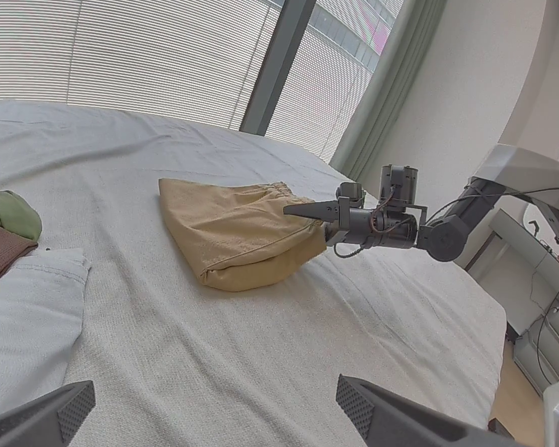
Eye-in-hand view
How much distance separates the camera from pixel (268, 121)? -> Depth: 59.3in.
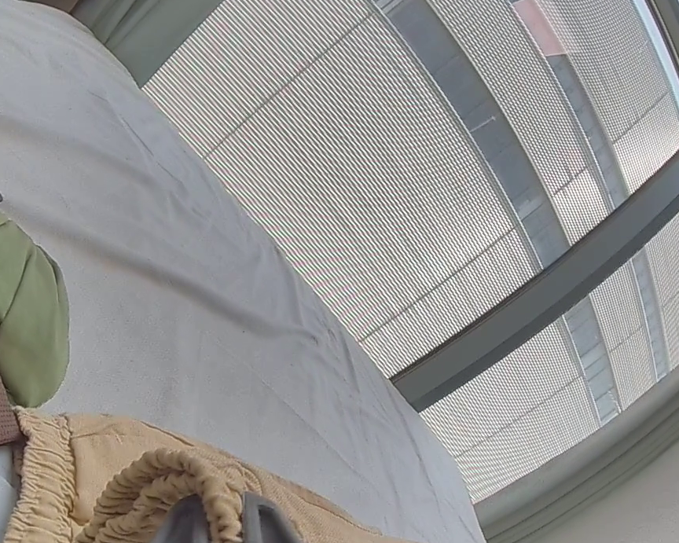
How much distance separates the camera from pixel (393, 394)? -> Depth: 48.4in.
